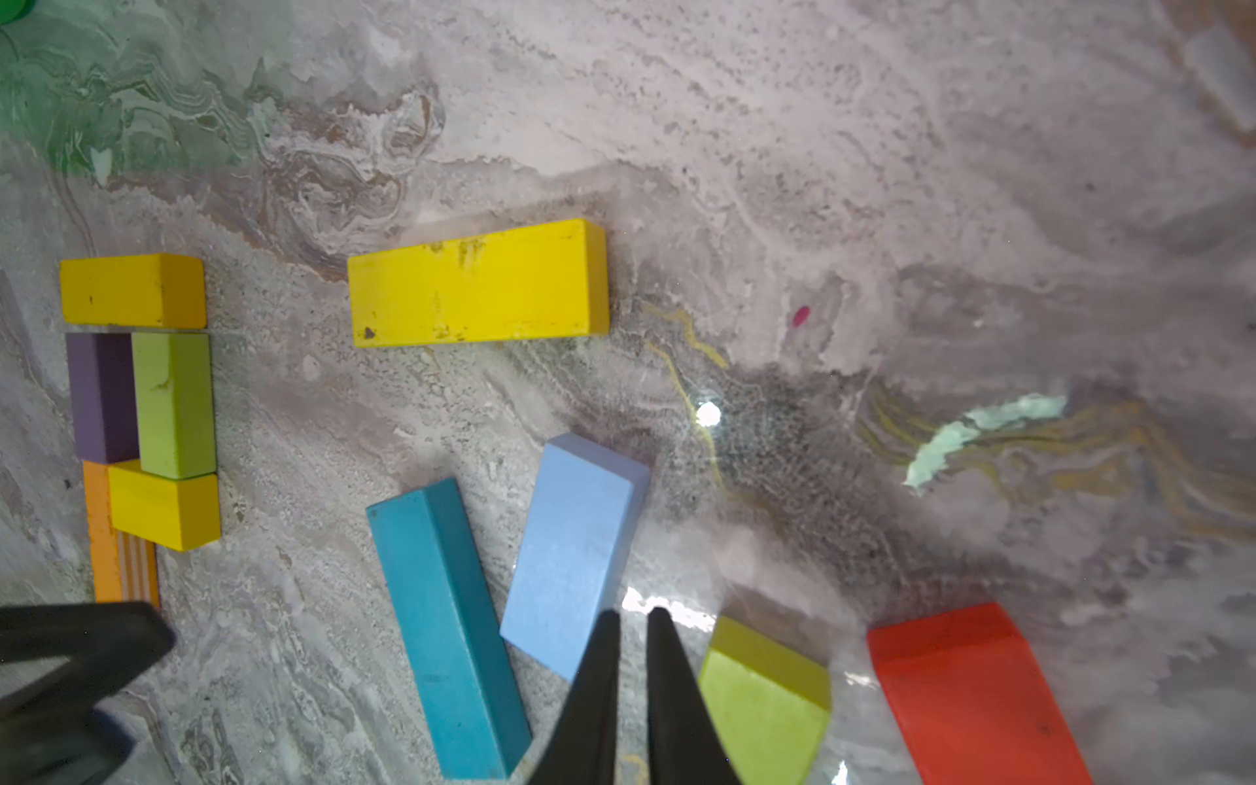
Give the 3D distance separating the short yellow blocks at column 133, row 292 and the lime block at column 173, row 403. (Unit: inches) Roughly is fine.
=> 2 inches.
